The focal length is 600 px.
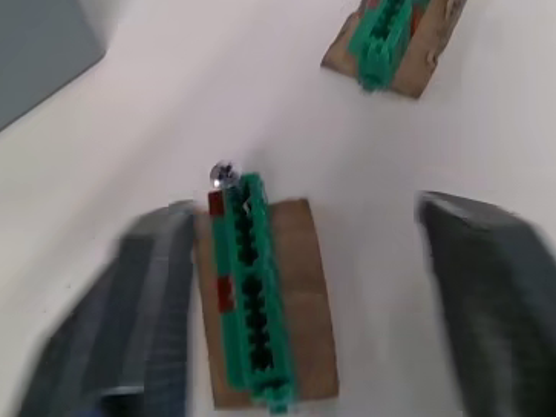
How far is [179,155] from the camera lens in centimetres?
14.8

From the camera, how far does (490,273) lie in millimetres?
76

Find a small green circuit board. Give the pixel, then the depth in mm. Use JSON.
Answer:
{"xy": [261, 302], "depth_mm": 116}

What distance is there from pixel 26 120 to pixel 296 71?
73 millimetres

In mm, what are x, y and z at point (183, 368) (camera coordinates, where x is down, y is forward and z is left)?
(21, 78, 12)

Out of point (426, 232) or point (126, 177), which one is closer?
point (426, 232)

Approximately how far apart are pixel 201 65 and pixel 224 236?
2.23 inches

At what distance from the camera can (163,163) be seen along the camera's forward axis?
5.80 inches

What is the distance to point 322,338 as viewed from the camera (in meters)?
0.12

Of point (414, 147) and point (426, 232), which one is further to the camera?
point (414, 147)

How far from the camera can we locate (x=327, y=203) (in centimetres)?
13.7

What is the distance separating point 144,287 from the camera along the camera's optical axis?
74 millimetres

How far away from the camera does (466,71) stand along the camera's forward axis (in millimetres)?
147

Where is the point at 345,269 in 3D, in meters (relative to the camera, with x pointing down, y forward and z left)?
(0.013, 0.129, -0.015)

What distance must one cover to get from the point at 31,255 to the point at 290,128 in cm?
6.8

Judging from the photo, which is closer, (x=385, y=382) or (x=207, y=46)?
(x=385, y=382)

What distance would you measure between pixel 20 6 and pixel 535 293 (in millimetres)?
126

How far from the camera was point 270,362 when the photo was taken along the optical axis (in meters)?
0.11
